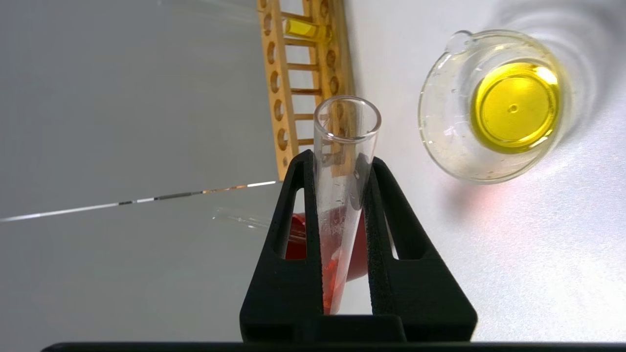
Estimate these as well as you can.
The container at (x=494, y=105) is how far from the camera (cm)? It's roughly 21 cm from the lens.
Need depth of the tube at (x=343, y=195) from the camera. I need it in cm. Depth: 12 cm.
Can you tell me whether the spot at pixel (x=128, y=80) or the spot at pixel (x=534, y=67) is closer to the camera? The spot at pixel (x=534, y=67), I think.
